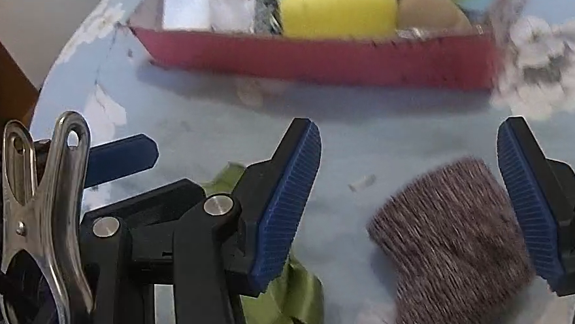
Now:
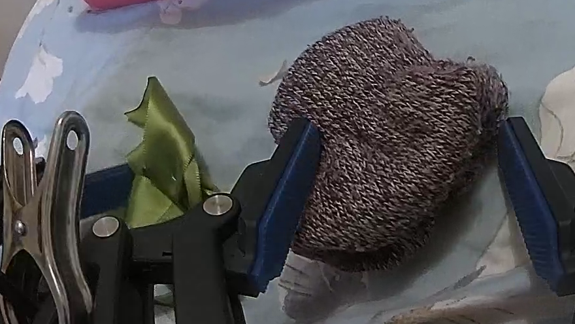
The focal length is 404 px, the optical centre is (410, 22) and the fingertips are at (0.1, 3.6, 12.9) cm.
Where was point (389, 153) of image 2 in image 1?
[479, 270]
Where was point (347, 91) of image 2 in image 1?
[448, 218]
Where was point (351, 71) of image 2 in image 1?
[451, 203]
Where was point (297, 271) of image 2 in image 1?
out of view
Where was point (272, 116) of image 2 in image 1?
[374, 223]
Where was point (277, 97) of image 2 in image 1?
[383, 210]
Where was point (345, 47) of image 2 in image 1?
[447, 183]
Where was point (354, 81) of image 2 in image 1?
[454, 212]
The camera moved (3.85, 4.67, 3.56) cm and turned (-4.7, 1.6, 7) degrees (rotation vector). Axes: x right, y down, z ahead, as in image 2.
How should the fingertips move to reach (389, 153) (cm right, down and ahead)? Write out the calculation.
Match in image 1: (479, 270)
Lens distortion: too large to triangulate
Estimated depth ≈ 10.1 cm
Right of the camera = (x - centre x) * depth / focal length = (389 - 410) * 10.1 / 404 = -0.5 cm
Down from the camera = (y - centre y) * depth / focal length = (153 - 22) * 10.1 / 404 = 3.3 cm
From the fingertips = (right, down, depth) - fingertips = (-0.5, 3.3, 10.1) - (0.1, 3.6, 12.9) = (-0.6, -0.3, -2.8) cm
Between the fingers? maybe
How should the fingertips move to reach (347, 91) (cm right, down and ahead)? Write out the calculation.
Match in image 1: (448, 218)
Lens distortion: too large to triangulate
Estimated depth ≈ 11.4 cm
Right of the camera = (x - centre x) * depth / focal length = (347 - 410) * 11.4 / 404 = -1.8 cm
Down from the camera = (y - centre y) * depth / focal length = (91 - 22) * 11.4 / 404 = 1.9 cm
From the fingertips = (right, down, depth) - fingertips = (-1.8, 1.9, 11.4) - (0.1, 3.6, 12.9) = (-1.9, -1.7, -1.5) cm
Between the fingers? no
